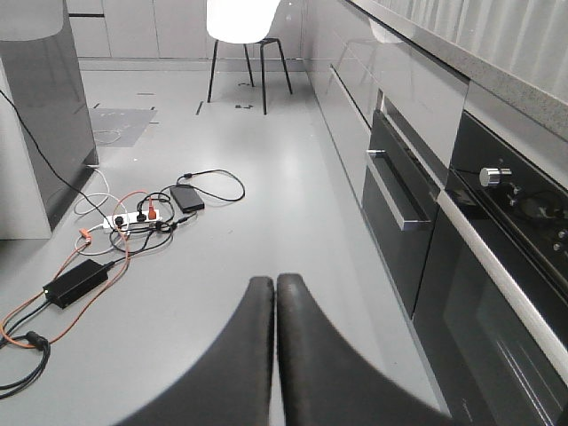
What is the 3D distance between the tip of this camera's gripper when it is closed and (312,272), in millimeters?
1440

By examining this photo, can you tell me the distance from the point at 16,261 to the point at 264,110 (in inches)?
71.54

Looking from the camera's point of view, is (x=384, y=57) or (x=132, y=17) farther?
(x=132, y=17)

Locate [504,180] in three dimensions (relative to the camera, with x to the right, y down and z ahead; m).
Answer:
(0.369, -0.023, 0.705)

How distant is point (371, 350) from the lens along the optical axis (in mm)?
1248

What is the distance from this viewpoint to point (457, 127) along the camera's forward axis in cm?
86.8

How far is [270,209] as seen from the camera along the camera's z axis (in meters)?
1.894

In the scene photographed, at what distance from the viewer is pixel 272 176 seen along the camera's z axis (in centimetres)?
216.3

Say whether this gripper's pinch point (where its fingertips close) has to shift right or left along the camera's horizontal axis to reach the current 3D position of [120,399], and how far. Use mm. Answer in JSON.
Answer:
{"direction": "left", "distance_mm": 382}

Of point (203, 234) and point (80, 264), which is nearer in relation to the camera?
point (80, 264)

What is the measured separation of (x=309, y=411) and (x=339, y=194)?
6.472ft

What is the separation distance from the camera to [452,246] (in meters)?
0.923

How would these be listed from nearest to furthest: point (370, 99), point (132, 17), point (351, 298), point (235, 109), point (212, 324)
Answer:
point (212, 324) → point (351, 298) → point (370, 99) → point (235, 109) → point (132, 17)

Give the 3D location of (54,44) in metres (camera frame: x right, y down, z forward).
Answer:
(-0.877, -0.603, 1.775)

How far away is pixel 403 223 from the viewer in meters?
1.107

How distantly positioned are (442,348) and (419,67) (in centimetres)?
66.3

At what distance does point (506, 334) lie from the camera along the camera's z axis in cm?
72.7

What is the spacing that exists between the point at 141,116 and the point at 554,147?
8.564 feet

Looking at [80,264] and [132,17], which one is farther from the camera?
[132,17]

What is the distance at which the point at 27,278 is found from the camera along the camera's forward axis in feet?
4.887

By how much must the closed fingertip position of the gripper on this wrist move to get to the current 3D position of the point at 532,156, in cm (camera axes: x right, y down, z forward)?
(37.0, -8.5, 51.2)

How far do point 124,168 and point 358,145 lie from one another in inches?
45.98

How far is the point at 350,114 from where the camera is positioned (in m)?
1.965

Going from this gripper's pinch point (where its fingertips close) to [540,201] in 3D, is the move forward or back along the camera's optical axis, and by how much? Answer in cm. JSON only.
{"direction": "forward", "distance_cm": 50.1}

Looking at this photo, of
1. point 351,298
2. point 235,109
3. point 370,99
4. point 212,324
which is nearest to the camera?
point 212,324

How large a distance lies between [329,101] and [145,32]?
1.966m

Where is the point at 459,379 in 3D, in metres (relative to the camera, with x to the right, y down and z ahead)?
(0.389, 0.386, 0.925)
